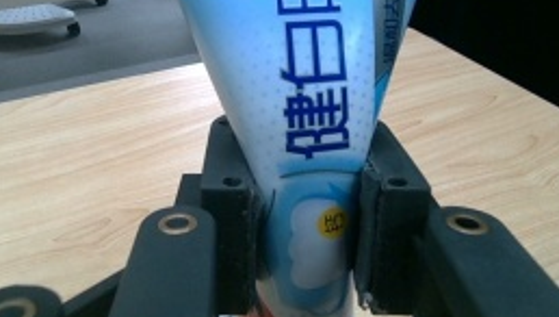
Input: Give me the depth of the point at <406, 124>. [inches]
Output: 16.3 in.
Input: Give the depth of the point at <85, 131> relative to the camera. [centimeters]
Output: The camera is 38.2 cm from the point at <85, 131>.
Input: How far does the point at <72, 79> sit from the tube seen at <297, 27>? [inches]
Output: Looks like 66.3 in.
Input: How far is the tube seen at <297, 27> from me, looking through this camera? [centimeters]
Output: About 7.7 cm from the camera.
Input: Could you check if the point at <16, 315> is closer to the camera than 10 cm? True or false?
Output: true
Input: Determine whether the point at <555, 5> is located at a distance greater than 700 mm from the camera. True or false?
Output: true
